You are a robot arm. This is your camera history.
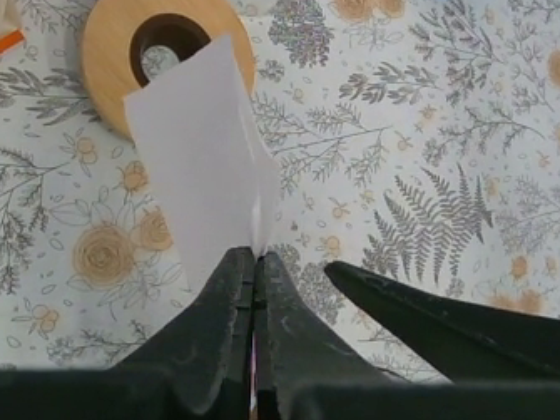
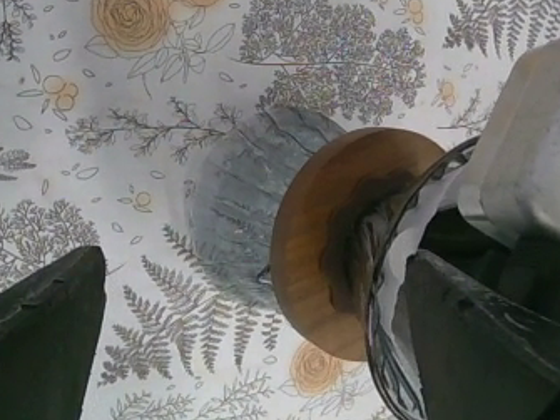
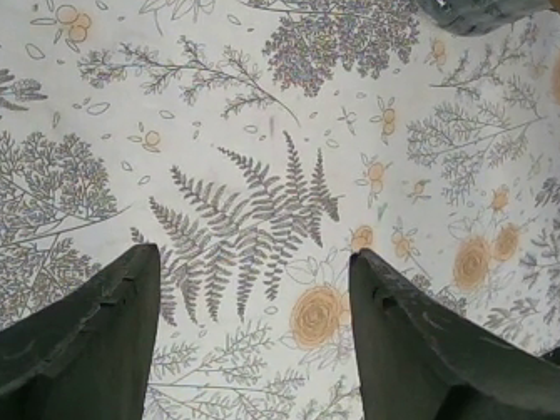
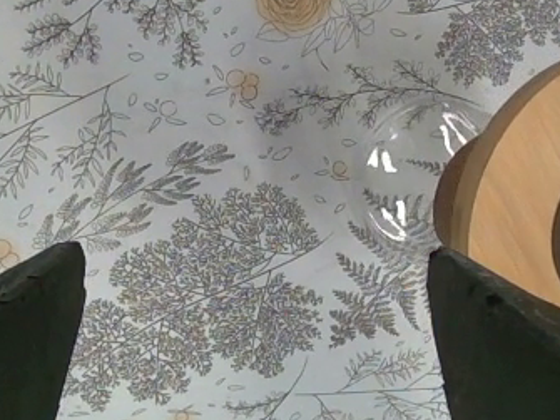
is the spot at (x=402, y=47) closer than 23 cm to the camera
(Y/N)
N

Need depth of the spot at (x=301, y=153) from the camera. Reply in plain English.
It's roughly 33.9 cm from the lens.

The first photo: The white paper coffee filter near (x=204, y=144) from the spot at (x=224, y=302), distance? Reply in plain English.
It comes to 7.0 cm.

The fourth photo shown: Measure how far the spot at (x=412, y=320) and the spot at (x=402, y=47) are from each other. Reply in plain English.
approx 15.1 cm

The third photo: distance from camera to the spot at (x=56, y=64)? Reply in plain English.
The depth is 29.1 cm.

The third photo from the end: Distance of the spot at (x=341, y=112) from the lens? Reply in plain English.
Looks like 38.4 cm.

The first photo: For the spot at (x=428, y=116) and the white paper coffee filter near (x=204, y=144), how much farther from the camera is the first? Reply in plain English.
It's 40.1 cm farther away.

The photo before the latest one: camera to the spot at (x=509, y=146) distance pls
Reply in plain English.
49.4 cm, roughly.

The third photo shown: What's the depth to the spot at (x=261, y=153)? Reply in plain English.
Maybe 36.6 cm.

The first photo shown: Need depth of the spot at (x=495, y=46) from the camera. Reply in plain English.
Maybe 61.5 cm.

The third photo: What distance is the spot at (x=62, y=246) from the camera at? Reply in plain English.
That's 31.0 cm.

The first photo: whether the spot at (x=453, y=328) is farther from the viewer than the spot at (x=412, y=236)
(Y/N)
N

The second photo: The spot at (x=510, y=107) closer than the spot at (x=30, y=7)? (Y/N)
Y

